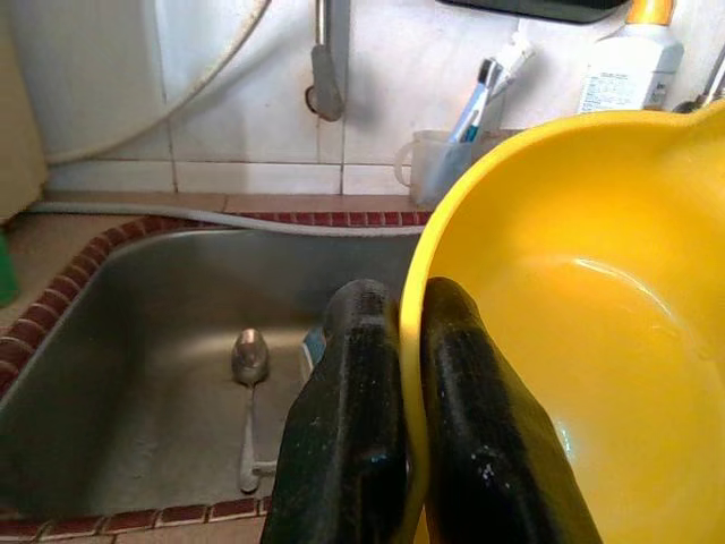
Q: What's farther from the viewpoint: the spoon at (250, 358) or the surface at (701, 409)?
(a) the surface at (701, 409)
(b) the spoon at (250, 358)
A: b
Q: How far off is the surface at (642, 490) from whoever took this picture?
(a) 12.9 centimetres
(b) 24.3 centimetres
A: a
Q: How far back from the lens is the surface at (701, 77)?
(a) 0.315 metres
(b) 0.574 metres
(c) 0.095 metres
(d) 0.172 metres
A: b
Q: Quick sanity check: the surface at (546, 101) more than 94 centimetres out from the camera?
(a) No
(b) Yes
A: a
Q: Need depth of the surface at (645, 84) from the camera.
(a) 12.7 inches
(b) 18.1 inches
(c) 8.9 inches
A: b
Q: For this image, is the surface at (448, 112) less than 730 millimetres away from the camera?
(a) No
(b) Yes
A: b
